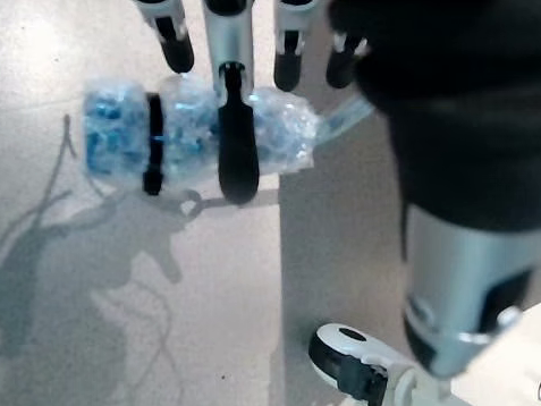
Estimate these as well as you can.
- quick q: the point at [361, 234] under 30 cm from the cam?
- no
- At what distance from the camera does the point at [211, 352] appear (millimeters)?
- Somewhere near 488 mm.
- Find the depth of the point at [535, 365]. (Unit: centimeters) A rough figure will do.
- Close to 102 cm.
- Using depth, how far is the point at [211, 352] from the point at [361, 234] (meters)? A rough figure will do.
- Around 0.31 m.
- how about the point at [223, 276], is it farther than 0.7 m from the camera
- no
